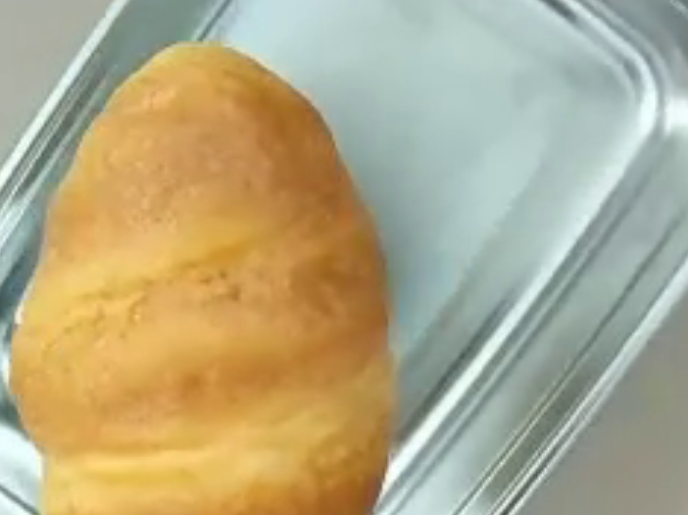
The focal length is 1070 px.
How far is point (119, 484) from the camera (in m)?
0.103
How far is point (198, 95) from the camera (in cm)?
10.7
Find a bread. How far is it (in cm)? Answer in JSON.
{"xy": [204, 381], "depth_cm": 10.0}
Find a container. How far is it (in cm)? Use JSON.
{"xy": [548, 101], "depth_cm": 25.1}
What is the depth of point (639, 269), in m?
0.215
